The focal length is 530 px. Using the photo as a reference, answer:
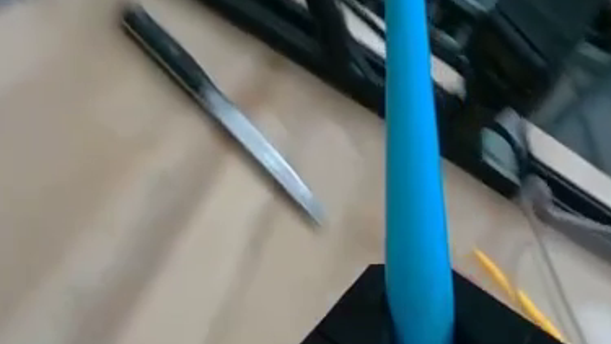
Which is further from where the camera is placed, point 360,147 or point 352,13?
point 352,13

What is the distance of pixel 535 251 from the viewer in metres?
0.48

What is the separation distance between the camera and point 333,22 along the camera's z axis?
1.513ft

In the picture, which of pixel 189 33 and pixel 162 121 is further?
pixel 189 33

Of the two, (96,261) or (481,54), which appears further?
(481,54)

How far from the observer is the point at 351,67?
1.579 ft

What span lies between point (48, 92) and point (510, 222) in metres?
0.40

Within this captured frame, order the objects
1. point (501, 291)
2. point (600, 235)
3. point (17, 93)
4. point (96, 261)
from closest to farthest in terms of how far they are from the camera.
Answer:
point (96, 261), point (17, 93), point (501, 291), point (600, 235)

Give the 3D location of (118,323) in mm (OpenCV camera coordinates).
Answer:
(-93, 76, 269)

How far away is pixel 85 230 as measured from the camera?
0.963 feet

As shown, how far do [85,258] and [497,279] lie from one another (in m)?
0.30

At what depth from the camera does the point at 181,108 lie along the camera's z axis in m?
0.39

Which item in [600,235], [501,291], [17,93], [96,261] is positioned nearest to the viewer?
[96,261]

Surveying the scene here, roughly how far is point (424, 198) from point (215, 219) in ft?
0.87

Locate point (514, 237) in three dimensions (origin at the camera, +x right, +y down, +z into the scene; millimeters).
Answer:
(198, 62, 478)

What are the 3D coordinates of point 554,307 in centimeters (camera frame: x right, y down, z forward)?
(22.0, 11.9, 43.8)

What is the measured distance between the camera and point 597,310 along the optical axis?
46.4 centimetres

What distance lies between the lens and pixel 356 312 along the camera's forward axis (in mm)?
79

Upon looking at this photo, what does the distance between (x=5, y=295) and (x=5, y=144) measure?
0.305 ft

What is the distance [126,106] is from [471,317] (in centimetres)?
32.8

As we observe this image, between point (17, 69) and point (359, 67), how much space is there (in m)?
0.27

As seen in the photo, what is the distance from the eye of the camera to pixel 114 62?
386 mm

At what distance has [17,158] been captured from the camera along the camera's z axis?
30.3 centimetres
